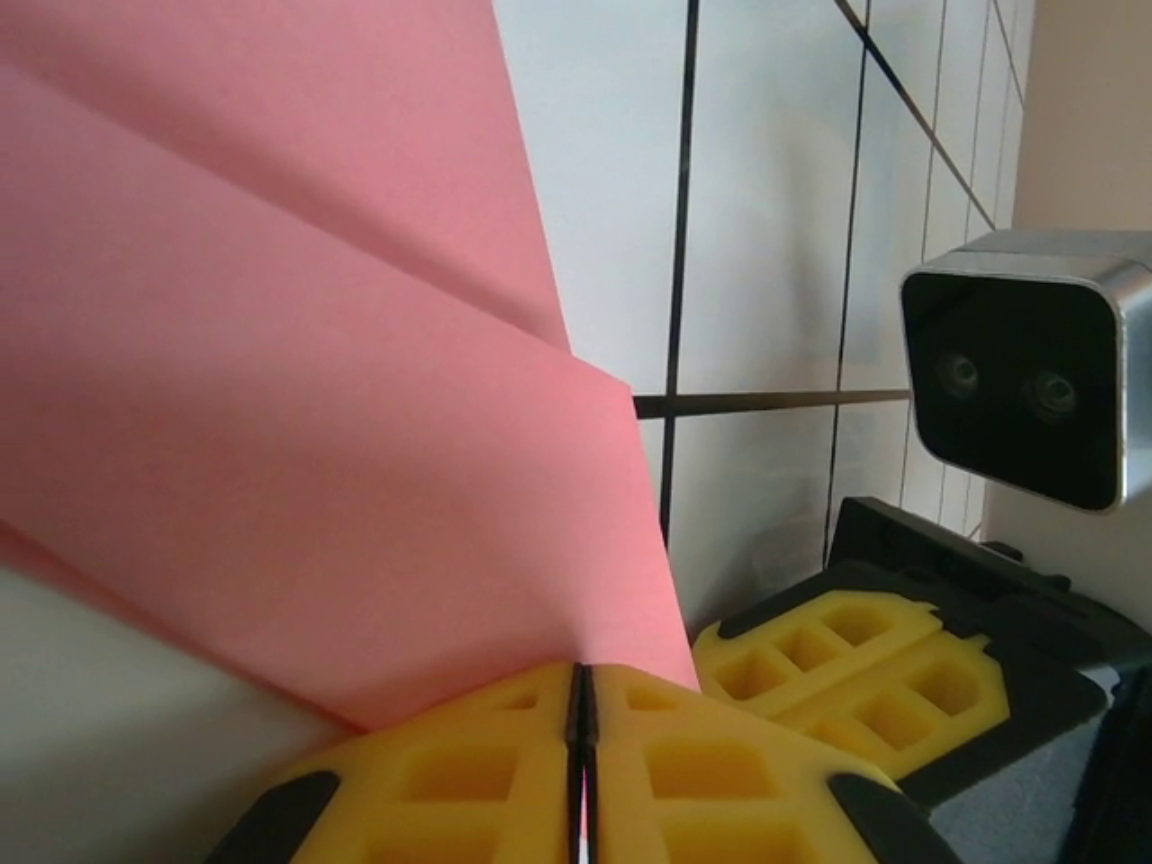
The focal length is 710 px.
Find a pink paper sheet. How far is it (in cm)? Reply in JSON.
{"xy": [342, 481], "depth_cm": 6.6}
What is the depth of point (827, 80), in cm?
17.4
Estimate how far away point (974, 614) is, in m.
0.13
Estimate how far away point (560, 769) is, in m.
0.07
